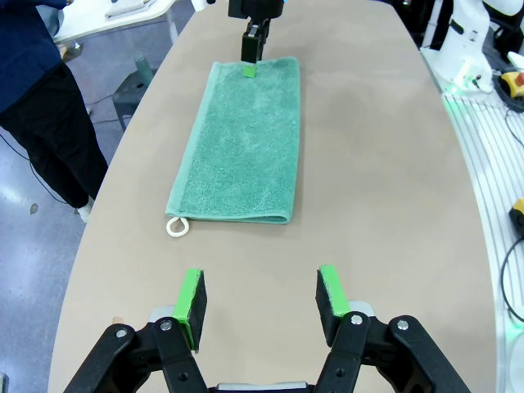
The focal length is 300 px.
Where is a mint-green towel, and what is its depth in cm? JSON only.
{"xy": [237, 173], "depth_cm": 42.1}
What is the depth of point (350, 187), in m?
0.402
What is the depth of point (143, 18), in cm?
79.7
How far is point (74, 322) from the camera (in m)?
0.328
